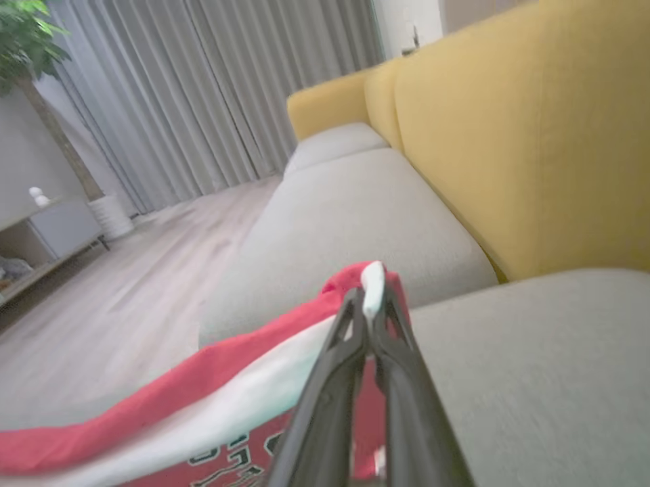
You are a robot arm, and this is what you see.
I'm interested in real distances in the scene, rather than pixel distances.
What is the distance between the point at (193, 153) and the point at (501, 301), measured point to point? Estimated: 3.71 m.
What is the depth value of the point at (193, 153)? About 3.62 m.
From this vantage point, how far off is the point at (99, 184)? Estimated at 3.39 m.
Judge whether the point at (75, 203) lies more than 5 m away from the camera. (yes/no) No.
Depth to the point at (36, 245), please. Depth: 2.37 m.
